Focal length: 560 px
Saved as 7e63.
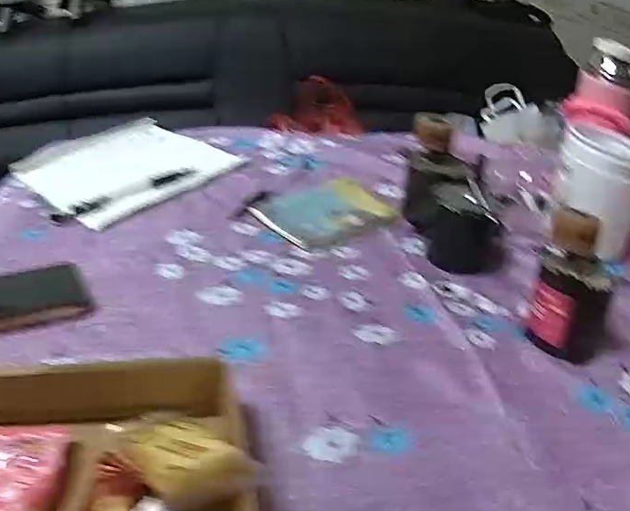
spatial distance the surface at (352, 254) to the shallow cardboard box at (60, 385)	25.5 centimeters.
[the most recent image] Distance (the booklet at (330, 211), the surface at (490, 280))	15.1 centimeters.
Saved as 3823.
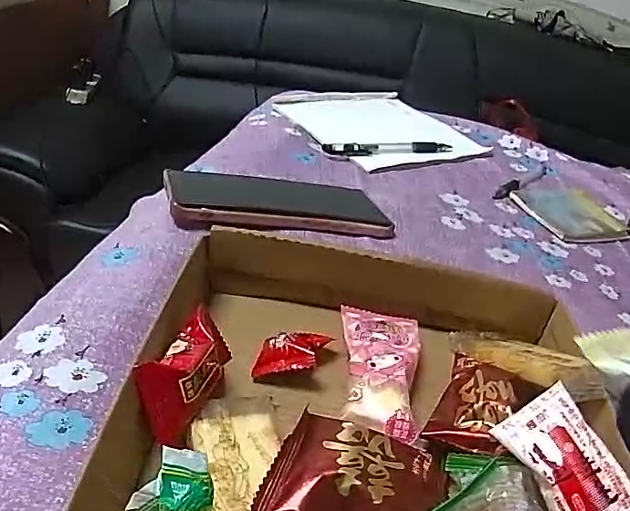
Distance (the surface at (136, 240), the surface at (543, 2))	162.6 centimeters.
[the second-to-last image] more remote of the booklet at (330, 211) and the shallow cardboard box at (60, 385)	The booklet.
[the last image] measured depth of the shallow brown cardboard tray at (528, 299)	30.3 centimeters.
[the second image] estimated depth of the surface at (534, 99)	140.7 centimeters.
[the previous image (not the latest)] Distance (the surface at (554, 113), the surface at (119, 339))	118.0 centimeters.
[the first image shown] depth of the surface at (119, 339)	33.9 centimeters.
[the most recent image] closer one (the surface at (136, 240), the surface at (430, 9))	The surface at (136, 240).
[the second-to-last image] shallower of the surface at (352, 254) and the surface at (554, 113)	The surface at (352, 254).
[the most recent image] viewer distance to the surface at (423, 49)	140.5 centimeters.
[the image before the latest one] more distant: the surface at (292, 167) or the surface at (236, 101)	The surface at (236, 101).
